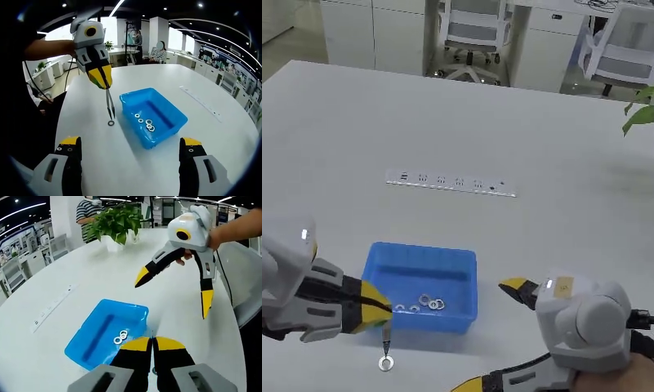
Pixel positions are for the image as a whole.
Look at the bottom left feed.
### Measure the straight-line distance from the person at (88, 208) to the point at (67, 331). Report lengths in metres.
About 1.564 m, straight-line.

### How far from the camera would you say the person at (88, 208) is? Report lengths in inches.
The depth is 46.8 in.

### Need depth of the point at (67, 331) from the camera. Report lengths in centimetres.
I'd say 28.6 cm.

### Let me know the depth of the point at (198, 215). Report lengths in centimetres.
Looks like 14.6 cm.

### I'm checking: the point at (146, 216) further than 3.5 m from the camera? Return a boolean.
false

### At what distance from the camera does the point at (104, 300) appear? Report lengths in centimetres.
Depth: 29.1 cm.

